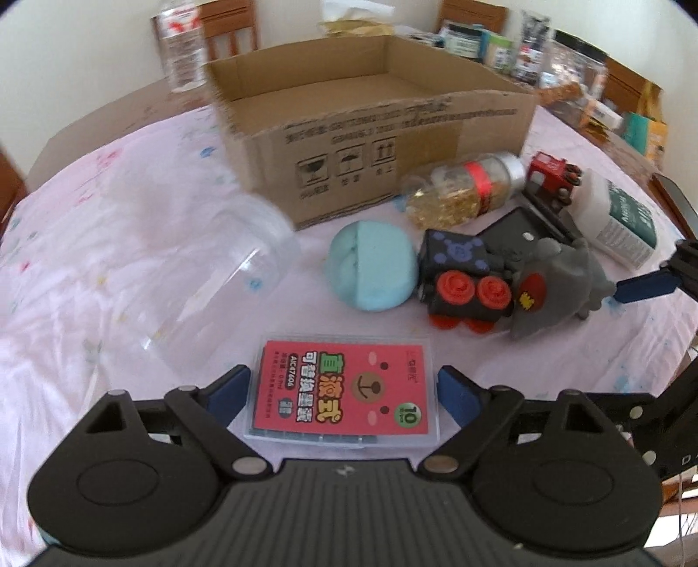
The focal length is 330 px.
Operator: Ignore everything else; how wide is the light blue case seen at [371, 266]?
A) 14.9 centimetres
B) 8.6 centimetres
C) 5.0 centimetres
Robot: C)
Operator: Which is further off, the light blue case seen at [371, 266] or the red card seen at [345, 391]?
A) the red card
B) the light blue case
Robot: B)
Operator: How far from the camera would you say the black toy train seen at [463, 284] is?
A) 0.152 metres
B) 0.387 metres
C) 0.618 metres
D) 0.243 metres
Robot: A)
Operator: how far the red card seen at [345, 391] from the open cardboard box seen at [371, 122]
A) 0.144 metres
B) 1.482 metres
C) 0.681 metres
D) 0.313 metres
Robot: A)
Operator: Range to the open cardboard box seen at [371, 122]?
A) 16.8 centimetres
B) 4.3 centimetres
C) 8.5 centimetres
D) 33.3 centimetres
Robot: A)
